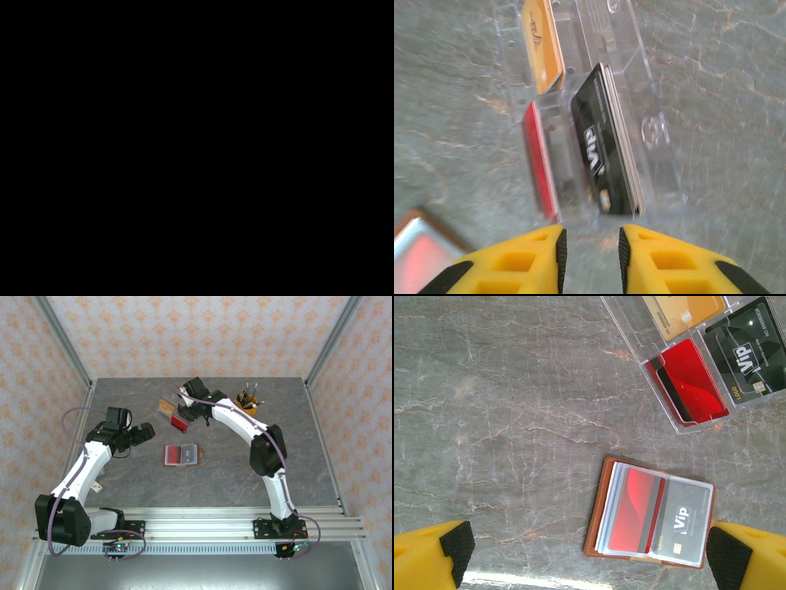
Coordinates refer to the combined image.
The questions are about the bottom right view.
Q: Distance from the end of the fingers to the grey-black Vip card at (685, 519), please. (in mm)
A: I'd put it at 225 millimetres.
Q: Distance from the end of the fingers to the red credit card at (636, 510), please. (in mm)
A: I'd put it at 176 millimetres.
